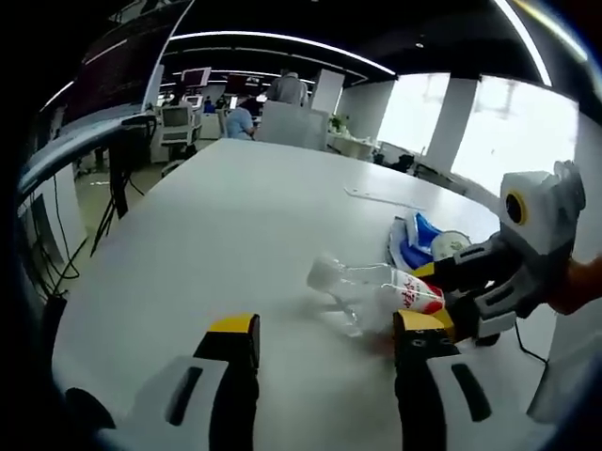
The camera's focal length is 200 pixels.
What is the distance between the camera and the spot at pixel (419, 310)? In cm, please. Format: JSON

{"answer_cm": 13.5}

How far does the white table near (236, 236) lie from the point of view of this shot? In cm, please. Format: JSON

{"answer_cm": 24.0}

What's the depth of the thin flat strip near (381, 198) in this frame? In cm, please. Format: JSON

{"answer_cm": 52.7}

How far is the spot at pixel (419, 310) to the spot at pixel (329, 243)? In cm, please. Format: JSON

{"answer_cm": 16.5}

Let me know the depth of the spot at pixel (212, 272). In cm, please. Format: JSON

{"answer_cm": 18.1}

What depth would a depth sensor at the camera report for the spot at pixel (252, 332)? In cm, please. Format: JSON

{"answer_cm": 9.0}

